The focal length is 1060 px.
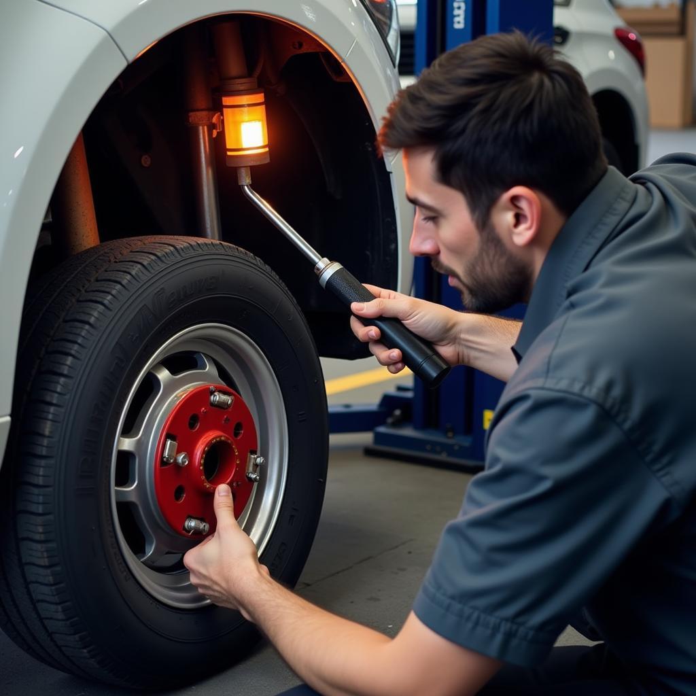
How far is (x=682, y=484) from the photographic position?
43.0 inches

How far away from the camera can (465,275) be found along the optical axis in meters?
1.33

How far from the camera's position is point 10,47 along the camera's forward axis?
145 centimetres

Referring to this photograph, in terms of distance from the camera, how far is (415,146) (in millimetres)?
1308

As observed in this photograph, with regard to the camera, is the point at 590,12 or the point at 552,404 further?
the point at 590,12

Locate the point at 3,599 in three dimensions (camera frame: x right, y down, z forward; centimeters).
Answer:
(-52, 38, 160)

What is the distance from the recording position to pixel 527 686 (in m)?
1.38

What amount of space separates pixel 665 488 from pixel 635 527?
5 cm

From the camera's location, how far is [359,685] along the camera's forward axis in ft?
3.95

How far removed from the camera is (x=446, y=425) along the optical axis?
3.28m

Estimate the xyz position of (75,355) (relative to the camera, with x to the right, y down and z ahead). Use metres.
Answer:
(-0.40, 0.01, 1.54)

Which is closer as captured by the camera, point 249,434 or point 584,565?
point 584,565

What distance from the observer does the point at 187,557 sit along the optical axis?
1.61 metres

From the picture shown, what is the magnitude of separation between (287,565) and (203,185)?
2.41 ft

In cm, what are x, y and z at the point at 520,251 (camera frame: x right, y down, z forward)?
(21, -12, 129)

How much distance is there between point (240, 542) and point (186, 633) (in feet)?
0.99

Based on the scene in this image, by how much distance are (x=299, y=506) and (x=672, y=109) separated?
13535 mm

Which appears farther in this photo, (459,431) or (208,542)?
(459,431)

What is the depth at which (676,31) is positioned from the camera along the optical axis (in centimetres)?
1410

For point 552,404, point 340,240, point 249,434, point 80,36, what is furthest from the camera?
point 340,240

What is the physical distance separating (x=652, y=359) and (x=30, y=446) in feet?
2.90

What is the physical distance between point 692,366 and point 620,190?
27 cm

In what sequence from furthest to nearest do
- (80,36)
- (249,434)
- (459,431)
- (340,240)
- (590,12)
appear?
(590,12) > (459,431) > (340,240) > (249,434) > (80,36)
